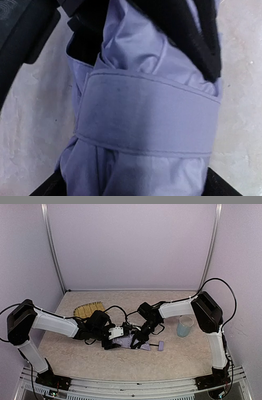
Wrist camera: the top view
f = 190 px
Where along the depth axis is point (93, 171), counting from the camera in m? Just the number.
0.068
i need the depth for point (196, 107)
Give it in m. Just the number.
0.076
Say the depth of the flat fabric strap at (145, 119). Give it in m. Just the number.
0.068
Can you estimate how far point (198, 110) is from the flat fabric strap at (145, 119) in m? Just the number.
0.025
